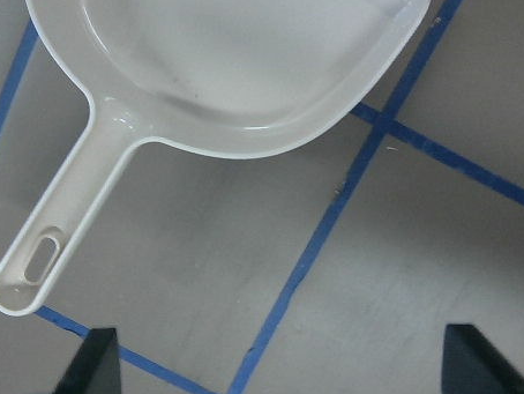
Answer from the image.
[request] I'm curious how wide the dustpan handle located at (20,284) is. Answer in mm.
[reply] Approx. 30 mm
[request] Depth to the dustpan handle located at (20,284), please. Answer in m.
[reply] Approx. 0.307 m
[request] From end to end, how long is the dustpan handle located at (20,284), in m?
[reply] Approx. 0.130 m
